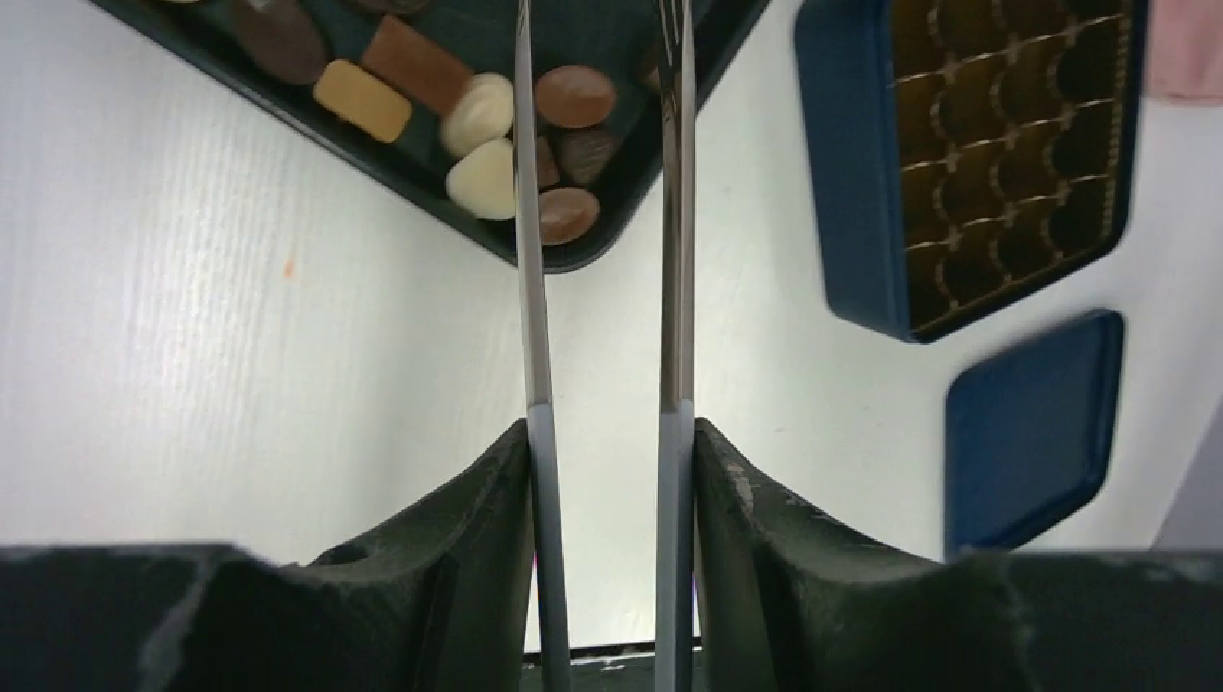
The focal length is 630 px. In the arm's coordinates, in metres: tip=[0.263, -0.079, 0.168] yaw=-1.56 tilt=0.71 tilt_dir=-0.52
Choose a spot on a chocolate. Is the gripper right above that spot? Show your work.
Chocolate: pixel (277, 35)
Spot straight below the gripper: (480, 299)
Offset right in the image ~ -0.068 m
Offset up in the image ~ 0.105 m
Image right, in the arm's axes = (cos(yaw), sin(yaw)) = (cos(-1.56), sin(-1.56)) = (0.011, -1.000)
Image up, in the arm's axes = (-sin(yaw), cos(yaw)) = (1.000, 0.011)
Move = offset right * image right + offset up * image up = -0.068 * (0.011, -1.000) + 0.105 * (1.000, 0.011) = (0.104, 0.069) m
Goal = tip + move = (0.263, -0.079) + (0.104, 0.069) = (0.367, -0.010) m
Length of the move = sqrt(0.104**2 + 0.069**2) = 0.125 m
Lined up (within 0.02 m)? 0.125 >= 0.02, so no
